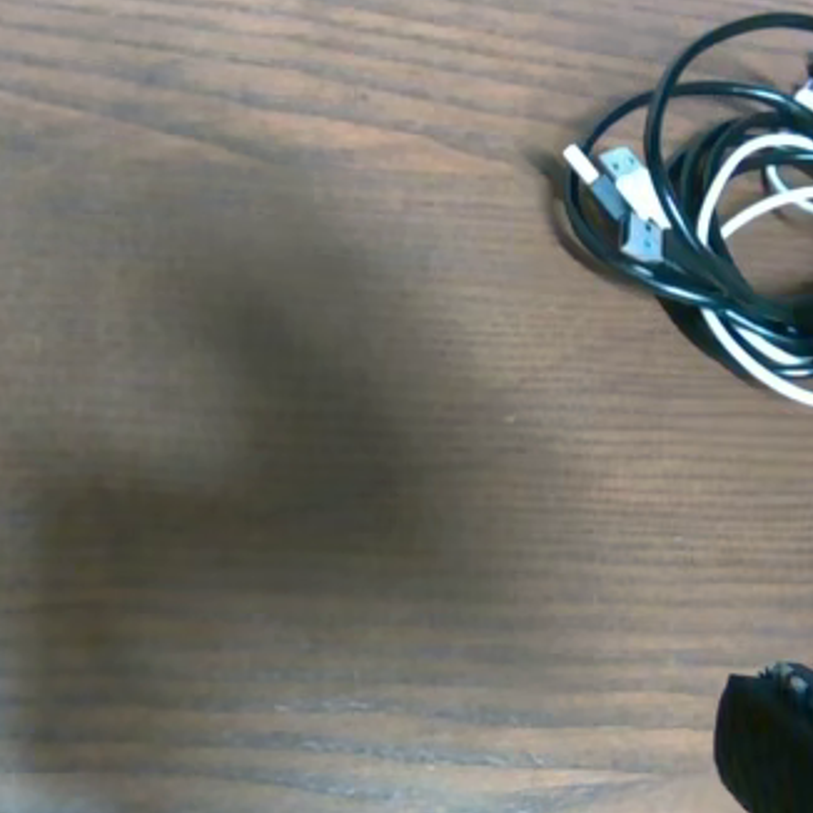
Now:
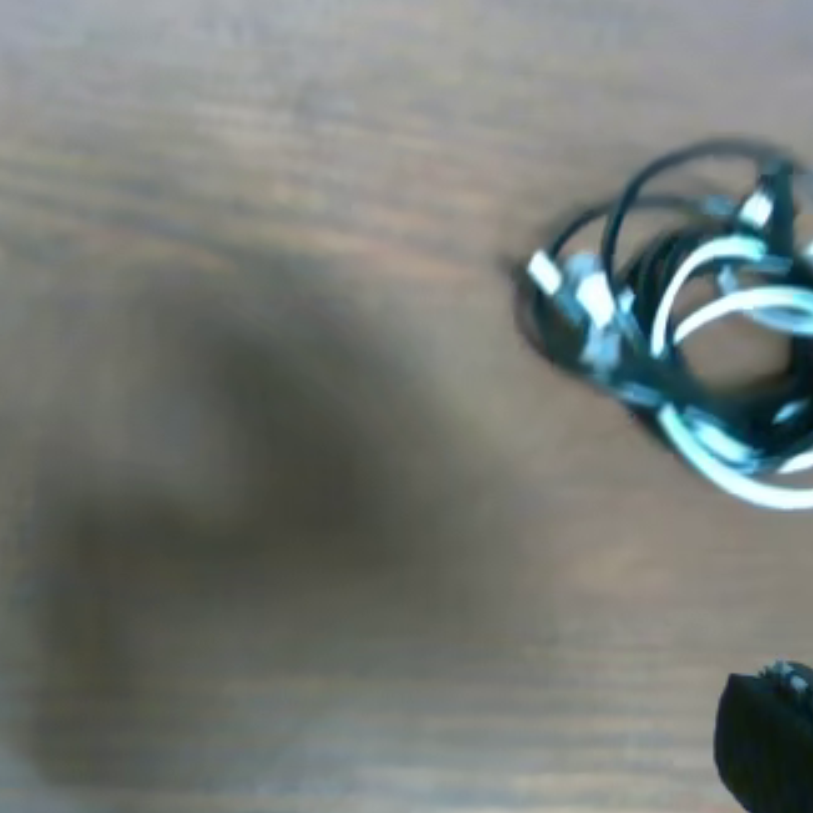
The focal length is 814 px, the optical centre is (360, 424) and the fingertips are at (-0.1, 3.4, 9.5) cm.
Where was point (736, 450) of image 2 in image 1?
[785, 355]
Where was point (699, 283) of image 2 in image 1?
[747, 177]
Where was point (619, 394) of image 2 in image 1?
[660, 290]
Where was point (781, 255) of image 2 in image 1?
out of view
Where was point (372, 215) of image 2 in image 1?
[392, 106]
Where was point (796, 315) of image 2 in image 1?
out of view
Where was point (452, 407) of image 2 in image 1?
[480, 309]
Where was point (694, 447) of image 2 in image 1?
[740, 349]
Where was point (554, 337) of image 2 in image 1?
[591, 233]
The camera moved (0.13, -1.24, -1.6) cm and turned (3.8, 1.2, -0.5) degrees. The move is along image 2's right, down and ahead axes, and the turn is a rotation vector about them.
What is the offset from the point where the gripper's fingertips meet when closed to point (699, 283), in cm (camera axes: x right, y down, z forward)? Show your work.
In image 1: (747, 177)
Lens distortion: small
Corrected for the turn = (747, 177) rotated by (-3.8, -1.2, 0.5) degrees = (722, 240)
Shift in y = 240 - 283 = -43 px
Pixels from centre = 240 - 424 = -184 px
Depth = (focal length * move down - pixels from centre * move ahead) / shift = (814 * (-1.24) - (-184) * (-1.6)) / (-43) = (-1009.36 - 294.4) / (-43) = -1303.76 / (-43) = 30.3 cm
Right of the camera = (x - centre x) * depth / focal length = (699 - 360) * 30.3 / 814 = 12.6 cm
Down from the camera = (y - centre y) * depth / focal length = (283 - 424) * 30.3 / 814 = -5.2 cm
Offset = (right, down, depth) - fingertips = (12.6, -5.2, 30.3) - (-0.1, 3.4, 9.5) = (12.7, -8.6, 20.8) cm
Would closing now pinch that exact spot? no
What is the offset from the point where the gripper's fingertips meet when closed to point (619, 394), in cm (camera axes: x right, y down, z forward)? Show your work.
In image 1: (660, 290)
Lens distortion: small
Corrected for the turn = (660, 290) rotated by (-3.8, -1.2, 0.5) degrees = (639, 348)
Shift in y = 348 - 394 = -46 px
Pixels from centre = 348 - 424 = -76 px
Depth = (focal length * move down - pixels from centre * move ahead) / shift = (814 * (-1.24) - (-76) * (-1.6)) / (-46) = (-1009.36 - 121.6) / (-46) = -1130.96 / (-46) = 24.6 cm
Right of the camera = (x - centre x) * depth / focal length = (619 - 360) * 24.6 / 814 = 7.8 cm
Down from the camera = (y - centre y) * depth / focal length = (394 - 424) * 24.6 / 814 = -0.9 cm
Offset = (right, down, depth) - fingertips = (7.8, -0.9, 24.6) - (-0.1, 3.4, 9.5) = (7.9, -4.3, 15.1) cm
Would closing now pinch that exact spot? no
